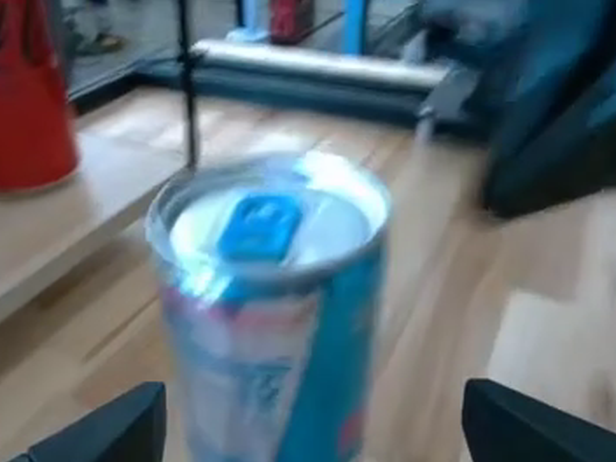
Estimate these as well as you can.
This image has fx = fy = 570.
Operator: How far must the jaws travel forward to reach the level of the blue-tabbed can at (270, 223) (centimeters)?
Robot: 2 cm
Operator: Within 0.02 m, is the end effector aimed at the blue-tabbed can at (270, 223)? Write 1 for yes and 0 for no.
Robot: 0
